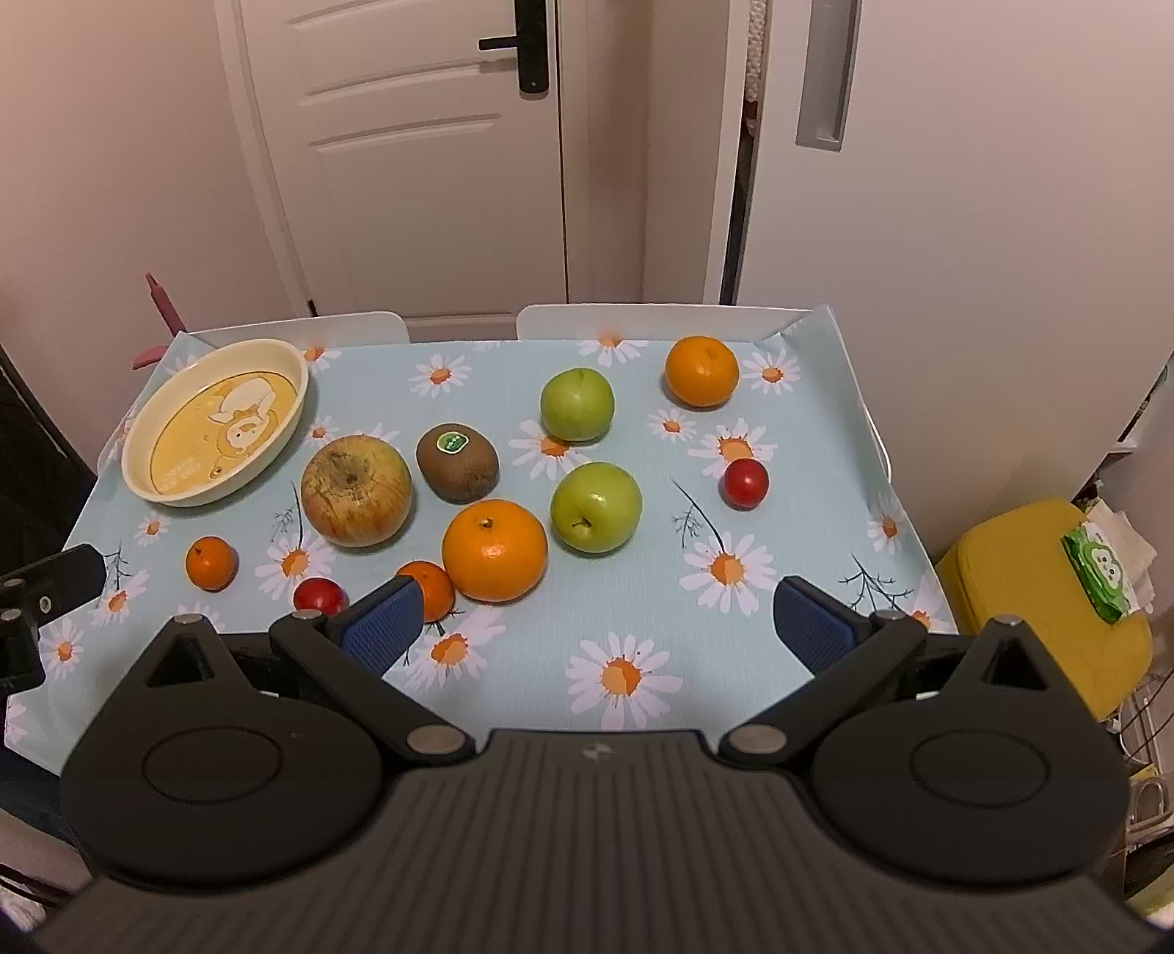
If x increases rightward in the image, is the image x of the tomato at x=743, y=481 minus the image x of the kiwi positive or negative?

positive

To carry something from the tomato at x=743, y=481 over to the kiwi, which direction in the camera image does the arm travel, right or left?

left

